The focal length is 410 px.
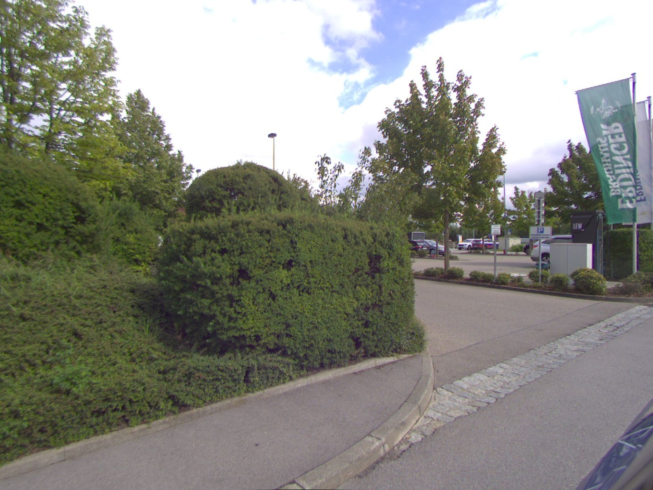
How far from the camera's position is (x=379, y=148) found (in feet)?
19.1

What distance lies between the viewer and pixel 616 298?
35.1ft

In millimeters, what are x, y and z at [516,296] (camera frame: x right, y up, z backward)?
(4984, -1294, -10967)

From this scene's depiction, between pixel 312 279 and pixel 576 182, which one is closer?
pixel 312 279

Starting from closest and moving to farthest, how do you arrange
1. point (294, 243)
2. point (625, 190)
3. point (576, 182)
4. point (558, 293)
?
point (294, 243) → point (558, 293) → point (625, 190) → point (576, 182)

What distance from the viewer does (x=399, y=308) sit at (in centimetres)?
887

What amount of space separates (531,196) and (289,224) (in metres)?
41.7

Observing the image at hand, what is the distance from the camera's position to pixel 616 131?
13.6m

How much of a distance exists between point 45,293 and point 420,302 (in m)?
7.96

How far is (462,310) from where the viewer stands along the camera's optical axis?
8.69 m

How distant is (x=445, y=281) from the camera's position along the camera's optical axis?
46.6ft

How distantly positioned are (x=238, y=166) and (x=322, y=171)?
1.49 meters

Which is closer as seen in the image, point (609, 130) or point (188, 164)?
point (609, 130)

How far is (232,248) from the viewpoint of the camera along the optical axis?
341 centimetres

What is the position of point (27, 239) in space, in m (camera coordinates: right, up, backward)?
(-2.95, 0.05, -3.85)

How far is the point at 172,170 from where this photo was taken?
21.6 meters

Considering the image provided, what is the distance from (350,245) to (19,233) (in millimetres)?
3253

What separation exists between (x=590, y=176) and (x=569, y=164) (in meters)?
1.31

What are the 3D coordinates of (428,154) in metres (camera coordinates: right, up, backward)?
(3.54, 3.06, -14.37)

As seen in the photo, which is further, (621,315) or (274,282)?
(621,315)

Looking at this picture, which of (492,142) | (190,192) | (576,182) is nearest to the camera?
(190,192)

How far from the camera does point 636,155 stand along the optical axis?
1342cm

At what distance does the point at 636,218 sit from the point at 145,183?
20099mm
